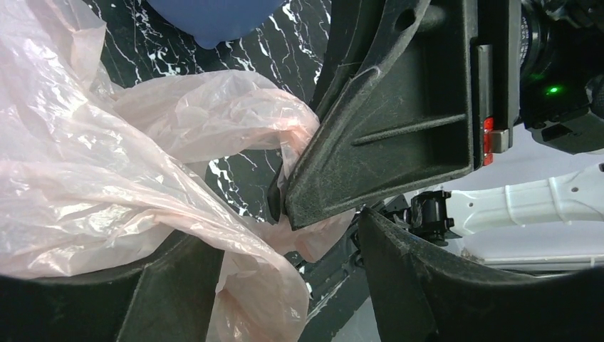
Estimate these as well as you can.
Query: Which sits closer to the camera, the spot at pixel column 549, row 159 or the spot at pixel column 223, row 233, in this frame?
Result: That would be the spot at pixel column 223, row 233.
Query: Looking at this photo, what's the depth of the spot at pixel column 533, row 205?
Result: Around 16.1in.
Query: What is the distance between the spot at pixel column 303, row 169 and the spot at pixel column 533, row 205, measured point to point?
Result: It's about 17.4in.
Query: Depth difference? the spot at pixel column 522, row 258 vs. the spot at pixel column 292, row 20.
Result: Looks like 4.6in.
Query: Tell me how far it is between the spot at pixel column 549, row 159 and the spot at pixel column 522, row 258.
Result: roughly 9.7in
